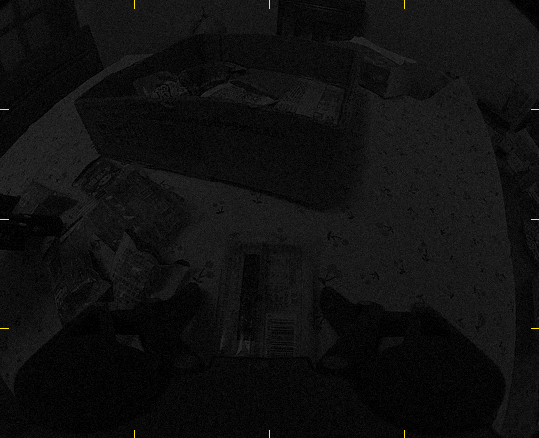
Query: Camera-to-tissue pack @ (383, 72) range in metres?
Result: ~0.290 metres
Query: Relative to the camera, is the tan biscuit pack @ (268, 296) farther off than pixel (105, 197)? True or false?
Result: false
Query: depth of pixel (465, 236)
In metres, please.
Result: ~0.189 metres
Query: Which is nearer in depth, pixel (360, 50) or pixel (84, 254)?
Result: pixel (84, 254)
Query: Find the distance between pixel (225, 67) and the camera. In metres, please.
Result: ~0.270 metres
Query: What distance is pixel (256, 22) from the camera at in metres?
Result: ~0.915 metres
